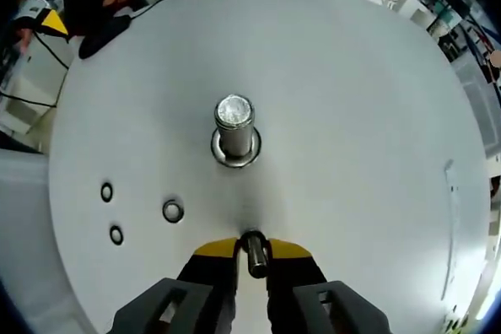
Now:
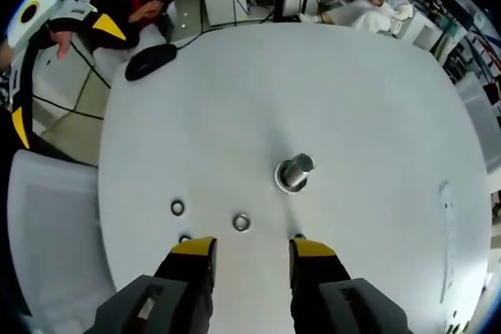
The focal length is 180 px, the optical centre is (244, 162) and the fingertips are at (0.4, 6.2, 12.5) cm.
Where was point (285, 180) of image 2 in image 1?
[226, 149]
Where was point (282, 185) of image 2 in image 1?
[224, 159]
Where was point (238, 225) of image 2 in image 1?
[168, 215]
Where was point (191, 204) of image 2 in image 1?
[120, 188]
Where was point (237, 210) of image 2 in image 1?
[168, 195]
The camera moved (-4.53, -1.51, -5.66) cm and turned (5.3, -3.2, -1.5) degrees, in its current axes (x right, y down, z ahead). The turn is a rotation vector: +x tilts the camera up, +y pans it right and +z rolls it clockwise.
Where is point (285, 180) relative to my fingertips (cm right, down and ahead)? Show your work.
Match in image 1: (226, 149)
Lens distortion: small
Without the rotation = (226, 149) rotated by (-5.3, 3.2, 1.5) degrees = (236, 165)
Parallax in x = 236 - 285 = -49 px
Pixels from centre = 236 - 244 = -8 px
Depth = (focal length × move right - pixels from centre × move ahead) / parallax = (180 × (-4.53) - (-8) × (-5.66)) / (-49) = (-815.4 - 45.28) / (-49) = -860.68 / (-49) = 17.6 cm
Right of the camera ≈ 4.1 cm
Down from the camera ≈ 1.9 cm
Offset = (right, down, depth) - fingertips = (4.1, 1.9, 17.6) - (0.4, 6.2, 12.5) = (3.7, -4.3, 5.1) cm
Between the fingers? no
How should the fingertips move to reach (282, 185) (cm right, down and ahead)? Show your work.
Match in image 1: (224, 159)
Lens distortion: small
Without the rotation = (224, 159) rotated by (-5.3, 3.2, 1.5) degrees = (234, 175)
Parallax in x = 234 - 282 = -48 px
Pixels from centre = 234 - 244 = -10 px
Depth = (focal length × move right - pixels from centre × move ahead) / parallax = (180 × (-4.53) - (-10) × (-5.66)) / (-48) = (-815.4 - 56.6) / (-48) = -872 / (-48) = 18.2 cm
Right of the camera ≈ 3.9 cm
Down from the camera ≈ 2.5 cm
Offset = (right, down, depth) - fingertips = (3.9, 2.5, 18.2) - (0.4, 6.2, 12.5) = (3.5, -3.7, 5.7) cm
Between the fingers? no
